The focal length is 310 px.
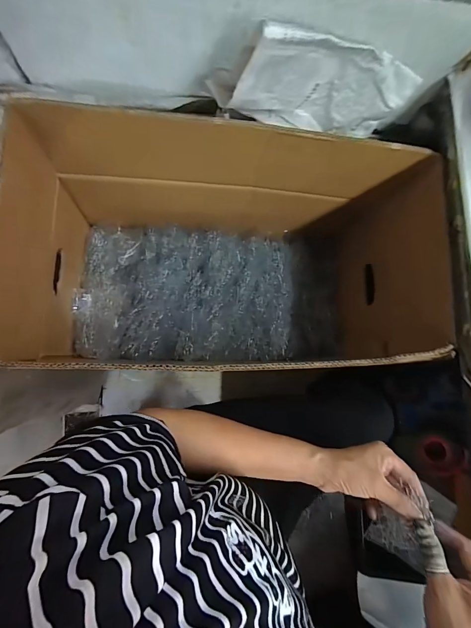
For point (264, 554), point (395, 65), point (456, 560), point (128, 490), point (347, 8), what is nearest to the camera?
point (128, 490)

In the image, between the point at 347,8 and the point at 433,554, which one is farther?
the point at 347,8

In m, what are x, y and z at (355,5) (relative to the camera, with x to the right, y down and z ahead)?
(0.137, -0.353, 0.351)

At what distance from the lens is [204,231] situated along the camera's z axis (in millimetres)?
727

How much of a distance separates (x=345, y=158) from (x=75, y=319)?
0.572 meters

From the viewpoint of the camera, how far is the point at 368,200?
0.639 m

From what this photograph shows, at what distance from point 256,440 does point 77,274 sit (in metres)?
0.506

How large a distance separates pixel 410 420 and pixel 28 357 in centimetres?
97.9

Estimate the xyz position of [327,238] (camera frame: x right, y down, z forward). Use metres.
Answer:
(0.219, -0.181, 0.735)

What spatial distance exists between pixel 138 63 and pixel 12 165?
220 millimetres

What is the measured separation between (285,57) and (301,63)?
0.030m

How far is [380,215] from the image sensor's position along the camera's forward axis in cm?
61.5

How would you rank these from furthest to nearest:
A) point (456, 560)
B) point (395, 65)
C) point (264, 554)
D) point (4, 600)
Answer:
point (395, 65) > point (456, 560) > point (264, 554) > point (4, 600)

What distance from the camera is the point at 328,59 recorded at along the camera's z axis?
395mm

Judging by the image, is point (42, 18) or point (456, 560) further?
point (42, 18)

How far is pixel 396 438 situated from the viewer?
3.200 ft

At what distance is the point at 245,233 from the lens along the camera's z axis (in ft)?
2.504

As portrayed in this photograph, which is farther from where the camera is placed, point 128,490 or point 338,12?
point 338,12

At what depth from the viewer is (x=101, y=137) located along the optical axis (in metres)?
0.471

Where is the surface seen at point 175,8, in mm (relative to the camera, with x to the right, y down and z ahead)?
(-73, -368, 371)

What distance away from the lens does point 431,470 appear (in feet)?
2.924

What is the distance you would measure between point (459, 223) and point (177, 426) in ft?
1.547

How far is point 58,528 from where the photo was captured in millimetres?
155
